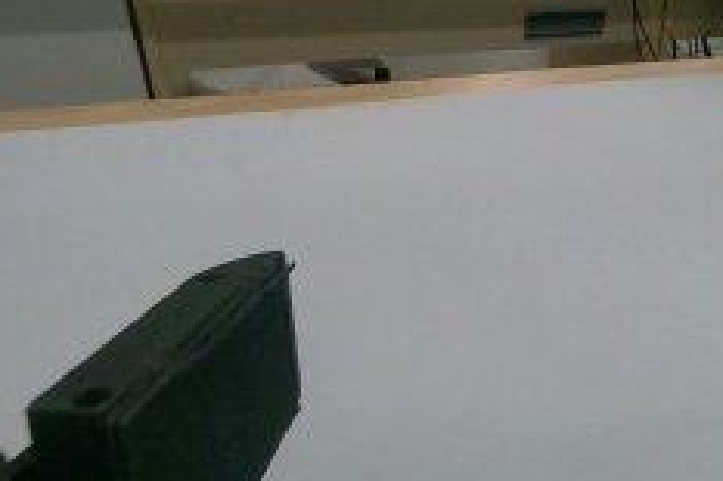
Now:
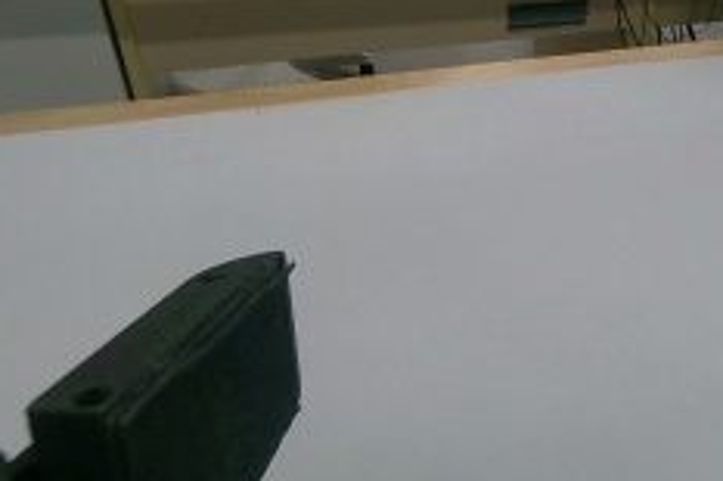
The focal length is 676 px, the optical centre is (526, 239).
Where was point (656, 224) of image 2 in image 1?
[679, 238]
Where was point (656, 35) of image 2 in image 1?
[671, 49]
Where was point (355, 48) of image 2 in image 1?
[372, 52]
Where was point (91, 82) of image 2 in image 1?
[112, 79]
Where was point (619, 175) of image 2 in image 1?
[641, 188]
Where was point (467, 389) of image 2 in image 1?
[493, 396]
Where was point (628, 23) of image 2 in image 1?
[644, 35]
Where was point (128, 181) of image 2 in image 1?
[158, 179]
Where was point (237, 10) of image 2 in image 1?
[258, 12]
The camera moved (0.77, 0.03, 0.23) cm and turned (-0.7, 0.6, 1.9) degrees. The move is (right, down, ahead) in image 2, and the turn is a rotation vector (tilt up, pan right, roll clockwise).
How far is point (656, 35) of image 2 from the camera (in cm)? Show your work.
Match in image 1: (671, 49)
Lens distortion: small
Without the rotation = (671, 49) rotated by (0.7, -0.6, -1.9) degrees = (658, 36)
Disparity in x = 658 - 656 = 2 px, too small to triangulate
Depth ≈ 177.8 cm
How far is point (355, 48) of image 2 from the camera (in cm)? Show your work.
Match in image 1: (372, 52)
Lens distortion: small
Without the rotation = (372, 52) rotated by (0.7, -0.6, -1.9) degrees = (358, 48)
Disparity in x = 358 - 355 = 3 px, too small to triangulate
Depth ≈ 146.7 cm
